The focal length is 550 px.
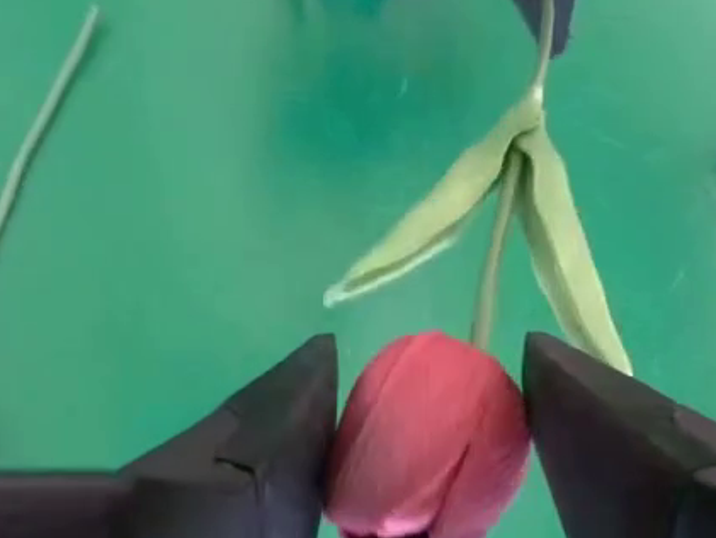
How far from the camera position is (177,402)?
26.3 centimetres

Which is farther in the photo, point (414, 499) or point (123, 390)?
point (123, 390)

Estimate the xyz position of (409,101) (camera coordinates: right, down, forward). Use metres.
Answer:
(0.030, -0.099, 0.326)

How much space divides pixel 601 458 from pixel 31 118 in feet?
0.972

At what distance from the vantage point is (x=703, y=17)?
40.0 cm

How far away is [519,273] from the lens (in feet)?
1.042

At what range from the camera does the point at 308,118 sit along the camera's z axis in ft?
1.015

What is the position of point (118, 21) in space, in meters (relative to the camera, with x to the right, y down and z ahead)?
(-0.128, -0.132, 0.296)

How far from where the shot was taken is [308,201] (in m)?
0.299

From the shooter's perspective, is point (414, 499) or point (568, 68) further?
point (568, 68)

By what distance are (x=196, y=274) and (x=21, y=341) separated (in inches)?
3.22

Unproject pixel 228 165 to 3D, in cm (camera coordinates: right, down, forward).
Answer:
(-6.8, -5.4, 29.3)

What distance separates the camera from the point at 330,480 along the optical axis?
0.090 m

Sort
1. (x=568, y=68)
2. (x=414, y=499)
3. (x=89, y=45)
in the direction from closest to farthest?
(x=414, y=499)
(x=89, y=45)
(x=568, y=68)

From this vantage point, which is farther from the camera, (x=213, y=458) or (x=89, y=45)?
(x=89, y=45)

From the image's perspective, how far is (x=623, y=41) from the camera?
376mm

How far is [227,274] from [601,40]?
11.69 inches

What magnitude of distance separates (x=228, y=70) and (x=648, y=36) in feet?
0.963

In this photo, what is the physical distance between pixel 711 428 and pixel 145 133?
28.2 centimetres

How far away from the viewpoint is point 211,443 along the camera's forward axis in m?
0.065

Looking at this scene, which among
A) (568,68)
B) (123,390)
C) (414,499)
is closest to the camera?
(414,499)

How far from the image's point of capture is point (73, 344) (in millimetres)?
258

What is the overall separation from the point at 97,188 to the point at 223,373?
0.362 ft
